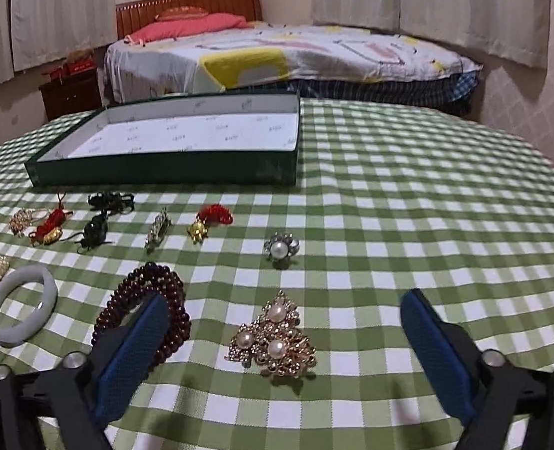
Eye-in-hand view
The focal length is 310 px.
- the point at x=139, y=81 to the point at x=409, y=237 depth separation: 80.8 cm.
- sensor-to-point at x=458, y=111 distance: 135.9 cm.
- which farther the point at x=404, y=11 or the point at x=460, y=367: The point at x=404, y=11.
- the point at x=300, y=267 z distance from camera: 19.6 cm.
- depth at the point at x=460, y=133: 39.7 cm.
